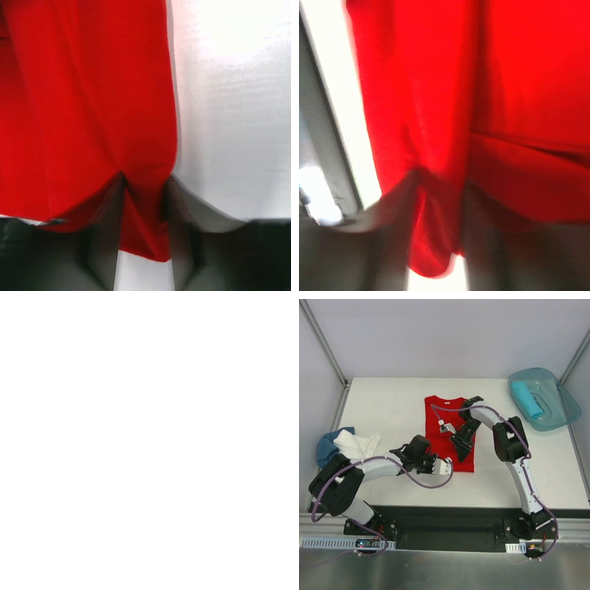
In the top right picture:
Q1. If you want to line up with the red t-shirt at pixel (534, 91), is it a left or a right move?
A1. right

